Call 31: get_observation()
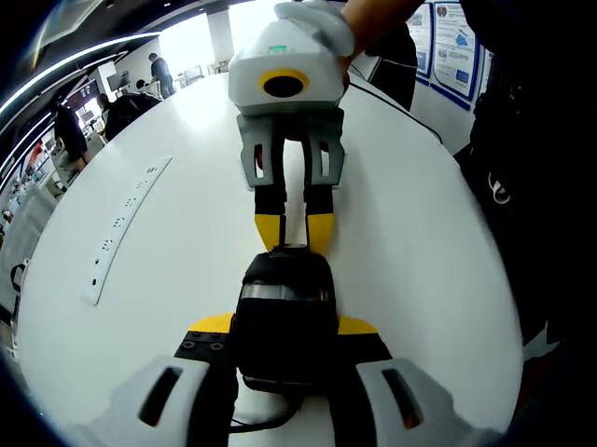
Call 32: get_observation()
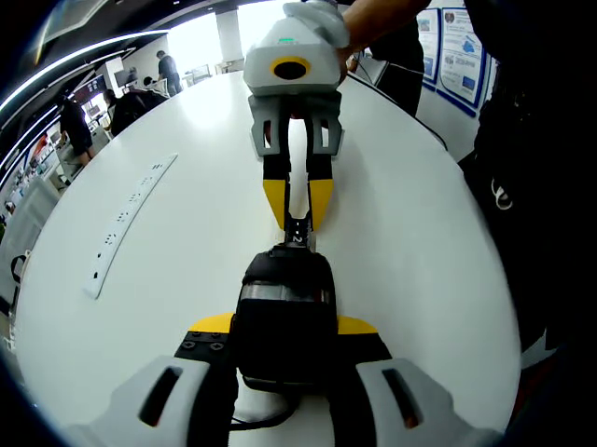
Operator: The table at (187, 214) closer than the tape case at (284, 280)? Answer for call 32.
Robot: Nope
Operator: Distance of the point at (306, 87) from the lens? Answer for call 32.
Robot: I'd say 133 millimeters.
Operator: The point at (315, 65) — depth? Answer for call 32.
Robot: I'd say 105 millimeters.
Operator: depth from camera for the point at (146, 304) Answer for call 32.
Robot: It's 148 millimeters away.
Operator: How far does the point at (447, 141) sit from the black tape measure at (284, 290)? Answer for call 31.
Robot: My estimate is 2293 millimeters.
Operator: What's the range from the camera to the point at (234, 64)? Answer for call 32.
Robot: Somewhere near 3690 millimeters.
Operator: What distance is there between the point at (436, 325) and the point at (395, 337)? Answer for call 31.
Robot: Around 45 millimeters.
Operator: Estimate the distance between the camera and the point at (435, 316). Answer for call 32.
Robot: About 131 millimeters.
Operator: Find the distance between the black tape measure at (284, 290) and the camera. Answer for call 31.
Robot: About 76 millimeters from the camera.
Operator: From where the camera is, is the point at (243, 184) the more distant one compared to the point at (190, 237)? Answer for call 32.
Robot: Yep
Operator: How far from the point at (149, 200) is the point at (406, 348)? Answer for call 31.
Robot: Estimated: 365 millimeters.
